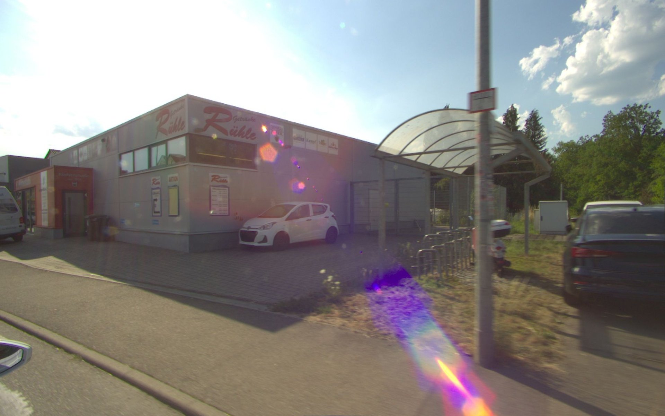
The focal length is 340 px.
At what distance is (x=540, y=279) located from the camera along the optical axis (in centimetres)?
685

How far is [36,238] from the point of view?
15490 millimetres

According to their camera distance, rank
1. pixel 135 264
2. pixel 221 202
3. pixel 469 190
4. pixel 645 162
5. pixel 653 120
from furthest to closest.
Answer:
pixel 653 120
pixel 645 162
pixel 469 190
pixel 221 202
pixel 135 264

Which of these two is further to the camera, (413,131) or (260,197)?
(260,197)

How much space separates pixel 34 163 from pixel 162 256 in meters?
39.2

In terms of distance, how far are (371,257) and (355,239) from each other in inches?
174

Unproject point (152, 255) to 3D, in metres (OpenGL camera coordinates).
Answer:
(-5.41, -1.19, -10.17)

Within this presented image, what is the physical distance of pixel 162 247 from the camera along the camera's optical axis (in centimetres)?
1152

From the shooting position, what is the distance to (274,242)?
34.4ft

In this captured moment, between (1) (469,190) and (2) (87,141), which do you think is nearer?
(1) (469,190)

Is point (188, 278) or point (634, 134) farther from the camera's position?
point (634, 134)

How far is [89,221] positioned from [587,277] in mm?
17040

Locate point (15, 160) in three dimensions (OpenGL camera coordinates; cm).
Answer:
(-3337, 541, -3575)

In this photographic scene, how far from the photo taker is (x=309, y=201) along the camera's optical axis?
48.0 feet

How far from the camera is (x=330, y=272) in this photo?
24.9ft

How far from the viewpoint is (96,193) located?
1629 cm

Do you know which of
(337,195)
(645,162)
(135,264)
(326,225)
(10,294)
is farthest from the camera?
(645,162)

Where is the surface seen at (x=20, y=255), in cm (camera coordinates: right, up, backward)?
(-1056, -133, -1148)

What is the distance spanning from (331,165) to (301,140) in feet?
6.88

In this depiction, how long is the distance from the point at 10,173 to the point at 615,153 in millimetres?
86299

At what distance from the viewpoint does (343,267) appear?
8102mm

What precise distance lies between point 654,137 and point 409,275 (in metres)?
78.6

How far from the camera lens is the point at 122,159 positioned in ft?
46.7
